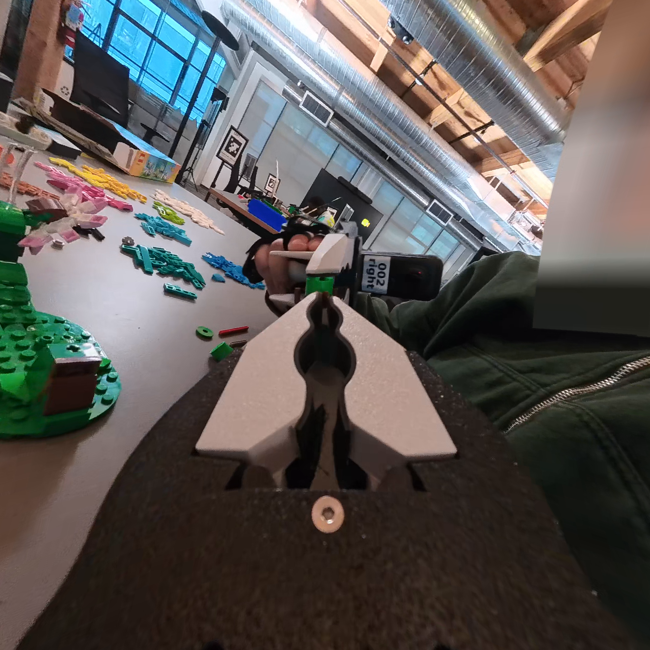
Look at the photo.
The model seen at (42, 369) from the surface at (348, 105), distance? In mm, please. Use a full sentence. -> Between the model seen at (42, 369) and the surface at (348, 105), the distance is 5941mm.
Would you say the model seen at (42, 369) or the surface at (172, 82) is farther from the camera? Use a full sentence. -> Seen from the camera, of the model seen at (42, 369) and the surface at (172, 82) the further one is the surface at (172, 82).
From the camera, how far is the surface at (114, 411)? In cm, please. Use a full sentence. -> The camera sees the surface at (114, 411) at a depth of 14.8cm.
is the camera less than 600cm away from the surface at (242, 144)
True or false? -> true
